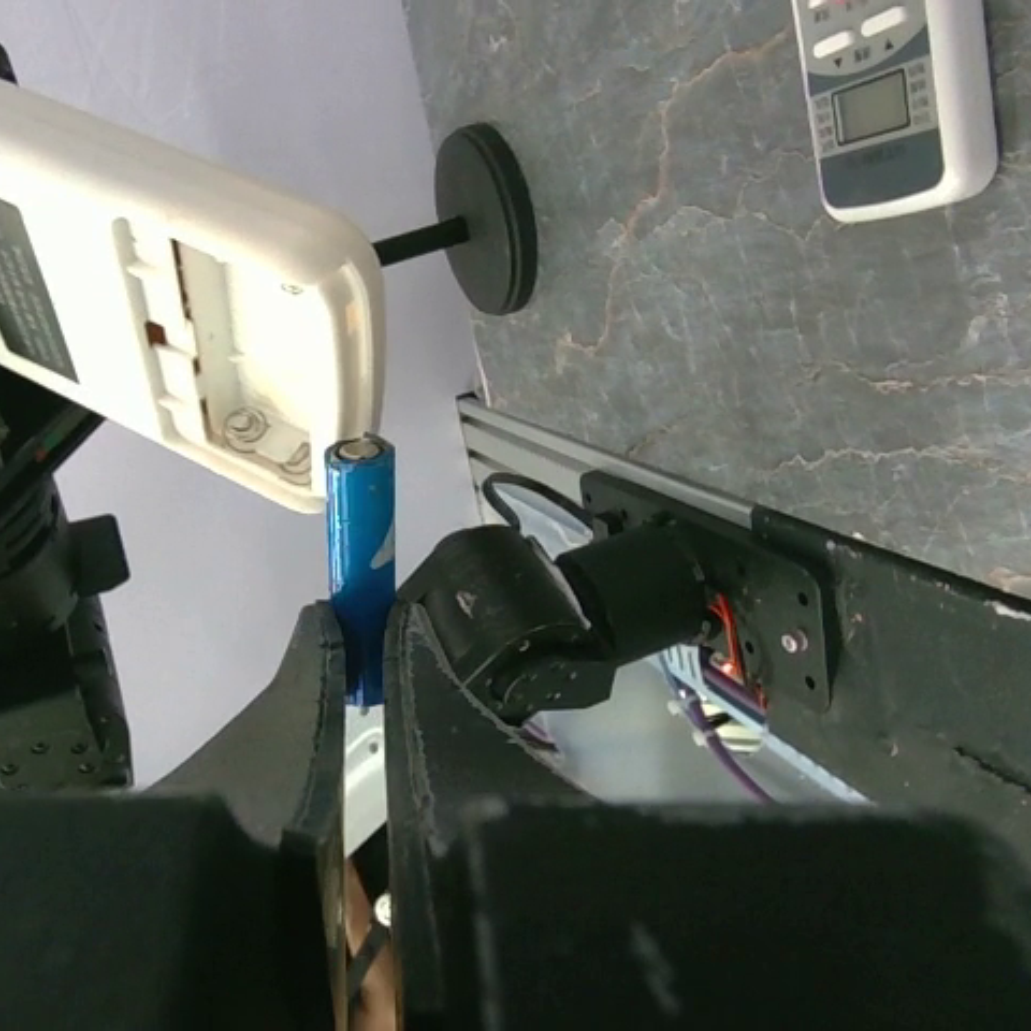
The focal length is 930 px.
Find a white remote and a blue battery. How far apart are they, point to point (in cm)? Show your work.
White remote: at (894, 52), depth: about 25.3 cm
Blue battery: at (361, 460), depth: about 12.2 cm
Difference across the image: about 18.8 cm
Depth difference = 25.3 - 12.2 = 13.1 cm
Straight-line distance = sqrt(difference across the image^2 + depth difference^2) = sqrt(18.8^2 + 13.1^2) = 22.9 cm
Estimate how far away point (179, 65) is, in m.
0.625
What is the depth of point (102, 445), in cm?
66.6
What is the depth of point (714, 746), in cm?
49.8
